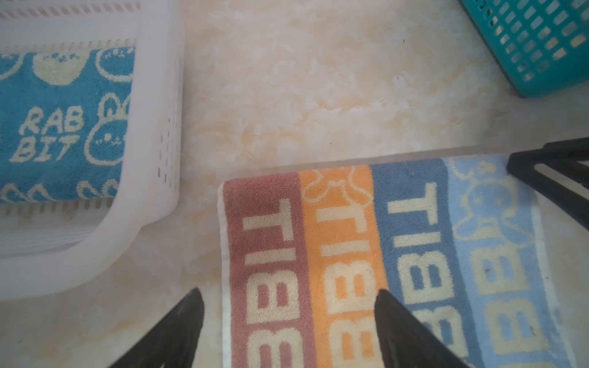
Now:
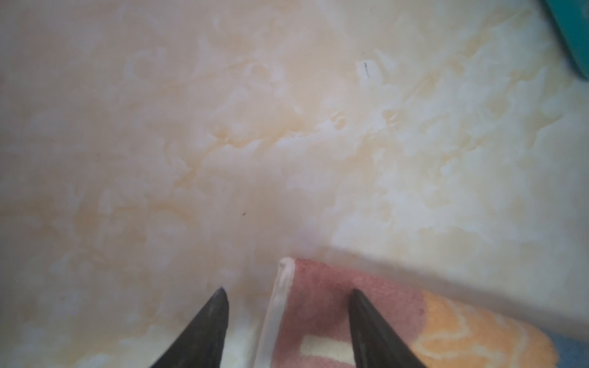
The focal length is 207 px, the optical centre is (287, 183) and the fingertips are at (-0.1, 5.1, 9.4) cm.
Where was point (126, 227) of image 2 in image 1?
[267, 143]
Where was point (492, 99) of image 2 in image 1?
[468, 99]
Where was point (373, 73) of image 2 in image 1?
[402, 81]
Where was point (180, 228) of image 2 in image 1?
[296, 146]
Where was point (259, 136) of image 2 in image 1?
[340, 106]
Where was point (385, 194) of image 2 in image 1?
[409, 141]
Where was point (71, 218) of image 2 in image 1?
[239, 135]
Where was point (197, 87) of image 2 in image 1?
[309, 80]
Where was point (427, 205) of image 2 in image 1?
[433, 149]
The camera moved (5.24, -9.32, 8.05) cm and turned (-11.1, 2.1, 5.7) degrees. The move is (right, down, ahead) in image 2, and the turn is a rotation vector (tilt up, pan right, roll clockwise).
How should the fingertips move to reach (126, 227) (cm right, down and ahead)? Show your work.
Same point in image 1: (267, 143)
Lens distortion: small
Without the rotation = (267, 143) rotated by (11.1, -2.1, -5.7) degrees = (252, 102)
Disparity in x = 252 - 126 = 126 px
Pixels from centre = 252 - 287 = -35 px
Depth = (focal length * move right - pixels from centre * move ahead) / disparity = (207 * 5.24 - (-35) * 8.05) / 126 = (1084.68 - (-281.75)) / 126 = 1366.43 / 126 = 10.8 cm
Right of the camera = (x - centre x) * depth / focal length = (126 - 287) * 10.8 / 207 = -8.4 cm
Down from the camera = (y - centre y) * depth / focal length = (227 - 183) * 10.8 / 207 = 2.3 cm
From the fingertips = (right, down, depth) - fingertips = (-8.4, 2.3, 10.8) - (-0.1, 5.1, 9.4) = (-8.3, -2.8, 1.4) cm
Is that point where the fingertips would close? no
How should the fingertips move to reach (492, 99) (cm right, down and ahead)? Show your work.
Same point in image 1: (468, 99)
Lens distortion: small, but non-square pixels can throw off triangulation
Estimated depth ~ 11.6 cm
Right of the camera ~ 11.6 cm
Down from the camera ~ -4.4 cm
From the fingertips = (right, down, depth) - fingertips = (11.6, -4.4, 11.6) - (-0.1, 5.1, 9.4) = (11.7, -9.5, 2.2) cm
Is that point where the fingertips would close? no
